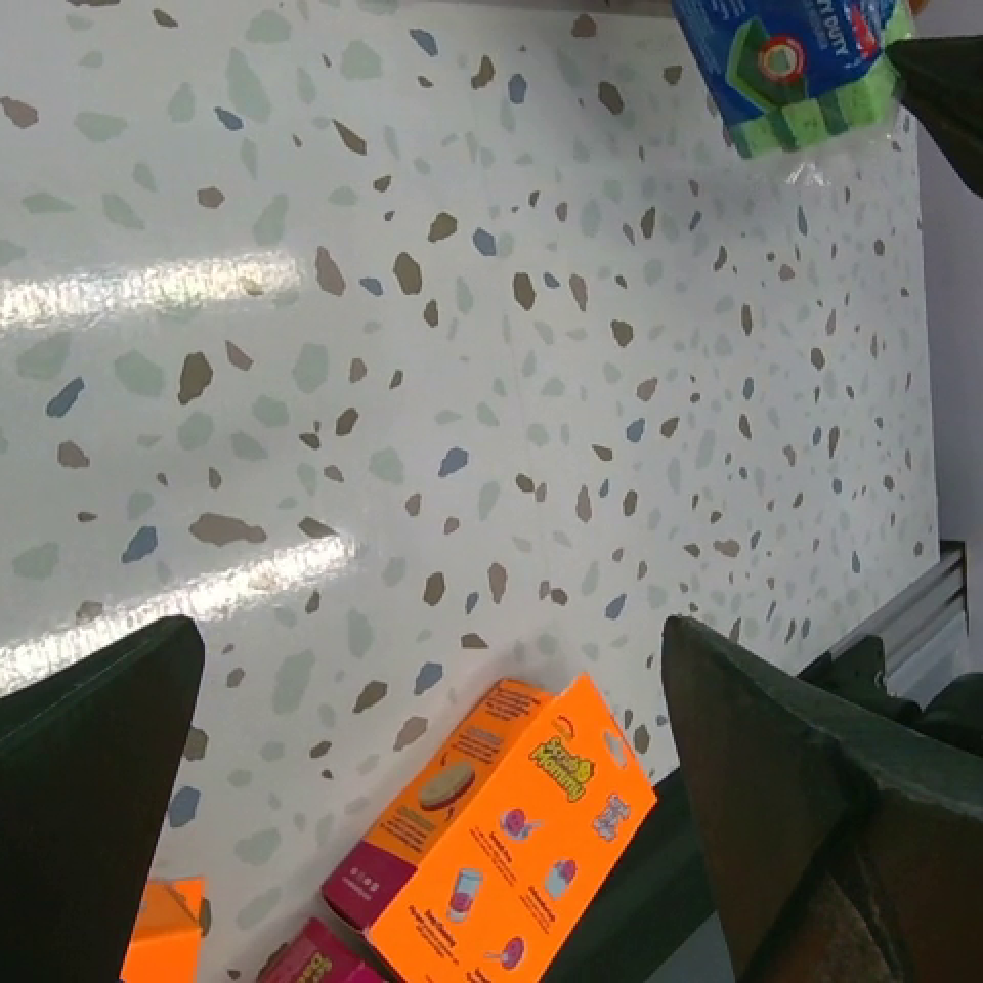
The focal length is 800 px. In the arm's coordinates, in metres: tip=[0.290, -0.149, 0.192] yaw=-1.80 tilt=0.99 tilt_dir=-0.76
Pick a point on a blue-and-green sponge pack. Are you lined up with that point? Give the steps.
Blue-and-green sponge pack: at (797, 70)
Going straight down, the gripper lands at: (141, 548)
Error right in the picture ~ 0.227 m
Error up in the picture ~ 0.194 m
Picture right, in the arm's axes = (cos(yaw), sin(yaw)) = (cos(-1.80), sin(-1.80)) = (-0.227, -0.974)
Picture up, in the arm's axes = (-sin(yaw), cos(yaw)) = (0.974, -0.227)
Move = error right * picture right + error up * picture up = 0.227 * (-0.227, -0.974) + 0.194 * (0.974, -0.227) = (0.137, -0.265) m
New position = tip + move = (0.290, -0.149) + (0.137, -0.265) = (0.427, -0.414) m
Distance to move = sqrt(0.137**2 + (-0.265)**2) = 0.298 m
Lined up (within 0.02 m)? 0.298 >= 0.02, so no
